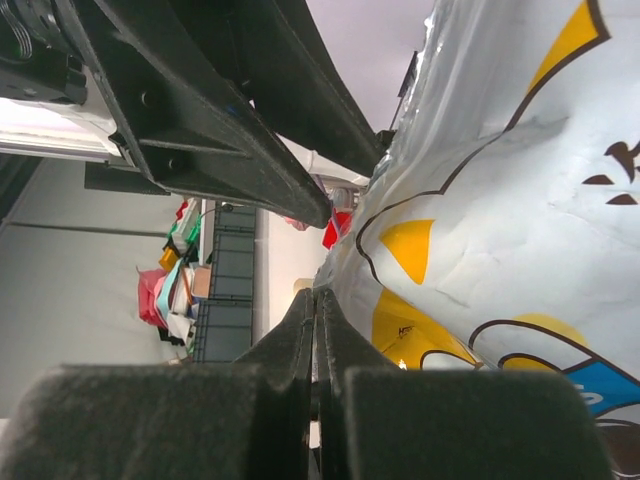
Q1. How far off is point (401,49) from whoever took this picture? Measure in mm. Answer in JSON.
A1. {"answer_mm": 739}

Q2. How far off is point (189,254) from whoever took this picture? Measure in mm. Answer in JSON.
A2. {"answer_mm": 2836}

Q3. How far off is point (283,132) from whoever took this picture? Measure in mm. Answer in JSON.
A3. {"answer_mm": 180}

